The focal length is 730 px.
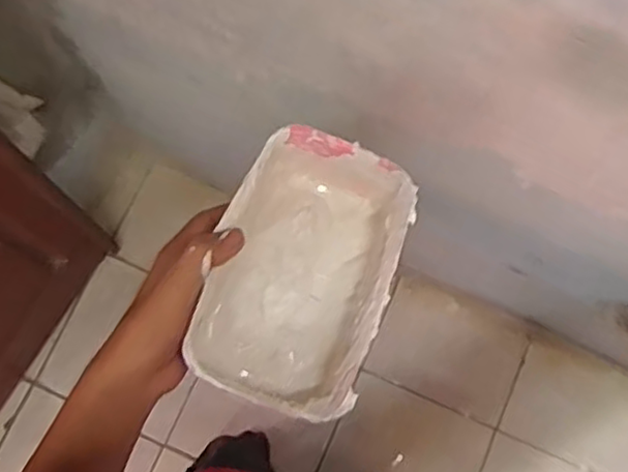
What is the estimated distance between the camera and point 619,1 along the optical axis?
552 mm

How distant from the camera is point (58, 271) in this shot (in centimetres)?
125.0

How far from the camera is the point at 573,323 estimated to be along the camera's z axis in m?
1.437

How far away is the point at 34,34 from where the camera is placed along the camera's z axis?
1127 mm

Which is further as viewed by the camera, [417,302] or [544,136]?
[417,302]

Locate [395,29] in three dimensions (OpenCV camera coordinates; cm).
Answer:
(8.1, -20.5, 72.2)

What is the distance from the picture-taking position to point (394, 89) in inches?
31.69

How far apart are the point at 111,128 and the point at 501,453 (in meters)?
1.002

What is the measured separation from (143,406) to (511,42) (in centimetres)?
44.2

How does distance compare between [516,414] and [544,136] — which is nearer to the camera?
[544,136]

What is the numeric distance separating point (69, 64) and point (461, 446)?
1.025 metres

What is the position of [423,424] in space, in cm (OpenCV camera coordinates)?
(22.0, 37.9, 146.6)

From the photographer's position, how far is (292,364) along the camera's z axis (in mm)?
523

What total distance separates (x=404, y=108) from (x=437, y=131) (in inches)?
2.03

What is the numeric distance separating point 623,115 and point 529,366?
2.850 ft

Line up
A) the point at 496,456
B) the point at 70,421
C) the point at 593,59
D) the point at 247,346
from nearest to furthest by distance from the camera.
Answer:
the point at 70,421
the point at 247,346
the point at 593,59
the point at 496,456

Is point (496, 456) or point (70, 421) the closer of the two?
point (70, 421)

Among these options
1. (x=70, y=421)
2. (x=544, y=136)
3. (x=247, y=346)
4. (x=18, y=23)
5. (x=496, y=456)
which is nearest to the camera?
(x=70, y=421)

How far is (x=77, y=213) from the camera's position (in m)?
1.223

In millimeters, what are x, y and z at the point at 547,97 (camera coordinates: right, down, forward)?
(230, -136, 711)

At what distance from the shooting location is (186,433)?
147.4 centimetres

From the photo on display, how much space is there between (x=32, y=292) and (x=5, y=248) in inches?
4.44

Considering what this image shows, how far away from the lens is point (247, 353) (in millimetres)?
523
